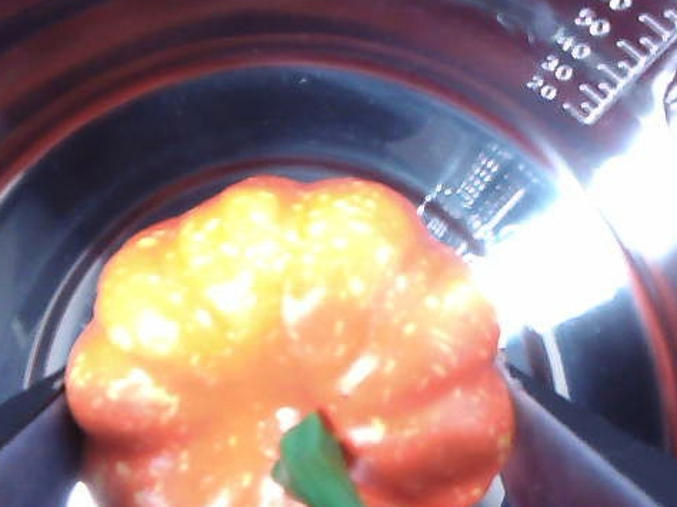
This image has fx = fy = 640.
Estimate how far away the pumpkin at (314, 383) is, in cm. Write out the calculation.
True size ≈ 7.5 cm
Endpoints: (66, 393), (498, 376)
Apparent size = √((498 - 66)² + (393 - 376)²) = 432 px
Distance = focal length · true size / apparent size = 640 · 7.5 / 432 = 11.1 cm
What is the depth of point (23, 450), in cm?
10.2
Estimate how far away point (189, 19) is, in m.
0.153
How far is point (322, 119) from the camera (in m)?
0.179
